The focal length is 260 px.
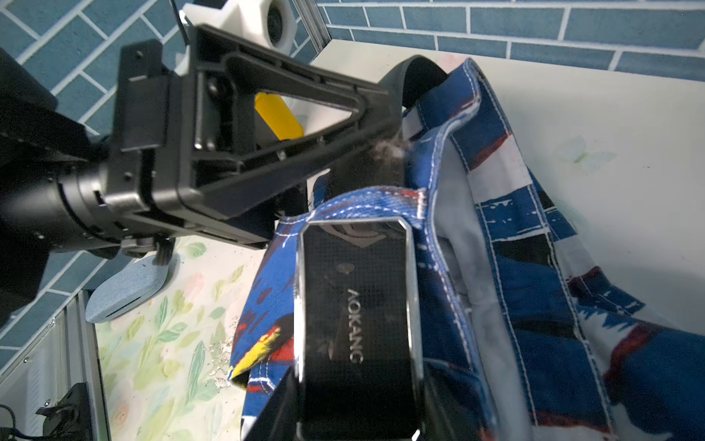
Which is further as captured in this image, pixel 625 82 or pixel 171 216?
pixel 625 82

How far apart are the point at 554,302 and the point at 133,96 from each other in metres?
0.287

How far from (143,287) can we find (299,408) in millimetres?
452

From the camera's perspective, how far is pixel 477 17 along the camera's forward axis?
1.177 ft

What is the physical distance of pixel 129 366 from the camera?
1.217ft

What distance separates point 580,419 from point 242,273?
0.369m

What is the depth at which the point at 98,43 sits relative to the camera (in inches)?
16.03

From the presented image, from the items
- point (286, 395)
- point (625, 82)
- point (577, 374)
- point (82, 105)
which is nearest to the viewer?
point (286, 395)

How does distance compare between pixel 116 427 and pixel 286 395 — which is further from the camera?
pixel 116 427

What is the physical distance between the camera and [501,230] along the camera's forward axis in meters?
0.225

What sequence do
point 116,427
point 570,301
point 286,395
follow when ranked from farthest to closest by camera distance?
point 116,427 > point 570,301 > point 286,395

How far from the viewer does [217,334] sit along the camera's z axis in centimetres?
33.5

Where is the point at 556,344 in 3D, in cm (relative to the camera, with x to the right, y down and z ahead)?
(14.5, 8.3, 18.0)

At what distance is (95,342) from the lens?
42.4 cm

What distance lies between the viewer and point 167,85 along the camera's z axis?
0.114m

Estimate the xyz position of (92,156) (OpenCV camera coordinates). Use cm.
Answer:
(-12.4, -2.9, 12.3)

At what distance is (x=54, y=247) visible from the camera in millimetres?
133

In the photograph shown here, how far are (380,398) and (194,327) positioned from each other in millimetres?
372

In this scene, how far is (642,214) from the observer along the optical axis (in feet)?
0.721

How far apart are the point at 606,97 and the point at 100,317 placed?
0.763 m

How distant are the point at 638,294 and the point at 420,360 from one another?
23.2cm

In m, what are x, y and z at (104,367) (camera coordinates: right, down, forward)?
(-0.383, 0.211, 0.390)
